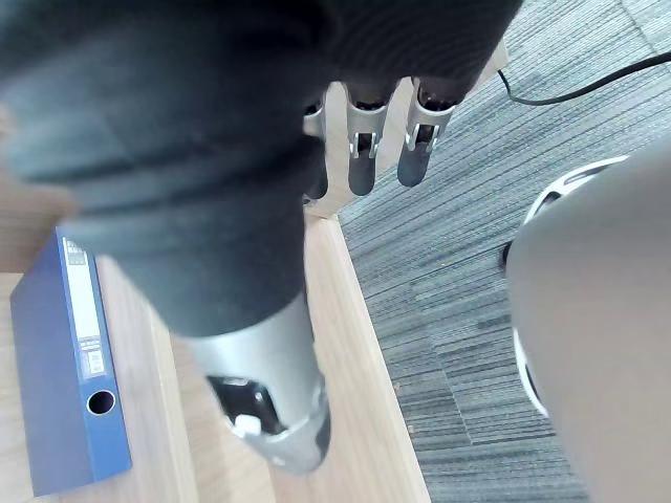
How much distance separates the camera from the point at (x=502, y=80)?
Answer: 563 mm.
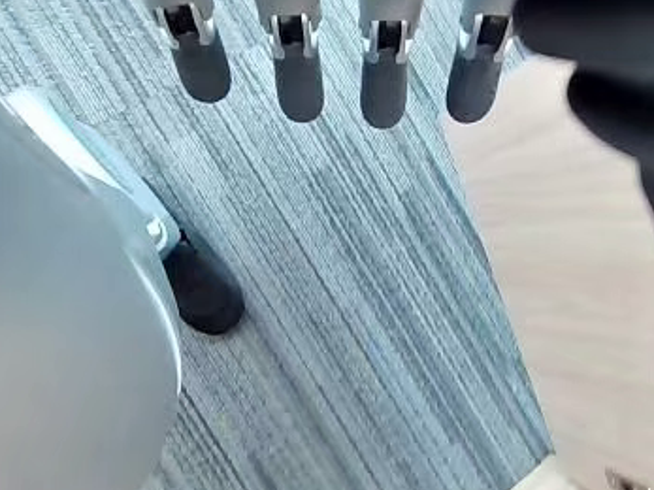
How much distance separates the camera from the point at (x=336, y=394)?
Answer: 635 mm.
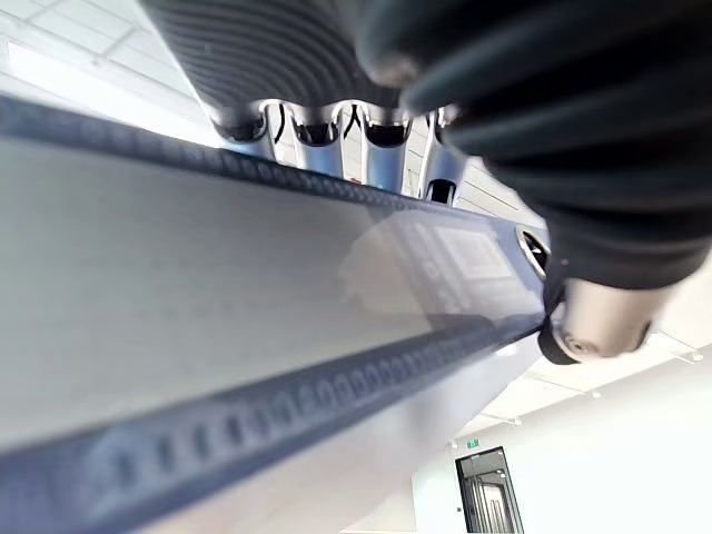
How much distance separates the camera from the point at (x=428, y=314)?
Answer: 106 mm.
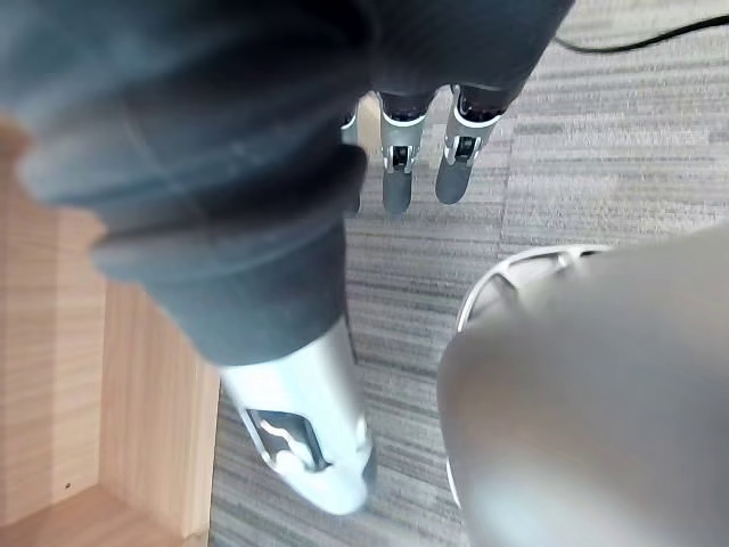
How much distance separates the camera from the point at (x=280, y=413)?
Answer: 61 mm.
